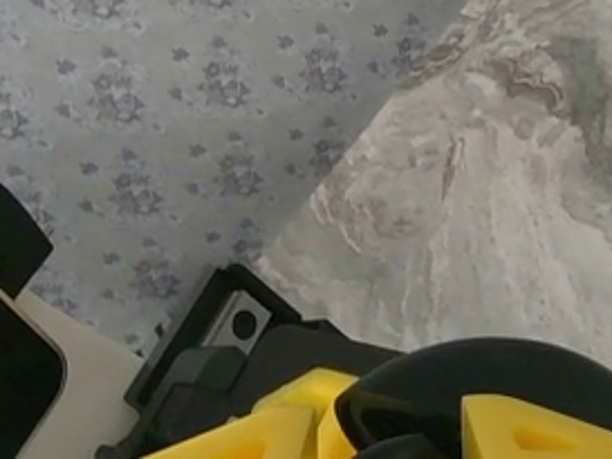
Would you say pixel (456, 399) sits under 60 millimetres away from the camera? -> no
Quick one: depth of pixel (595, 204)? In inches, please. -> 20.2 inches
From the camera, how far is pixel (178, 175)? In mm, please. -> 740 millimetres
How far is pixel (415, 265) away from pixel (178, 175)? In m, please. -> 0.237 metres
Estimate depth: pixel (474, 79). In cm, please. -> 64.3 centimetres
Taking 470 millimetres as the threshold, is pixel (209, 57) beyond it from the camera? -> yes
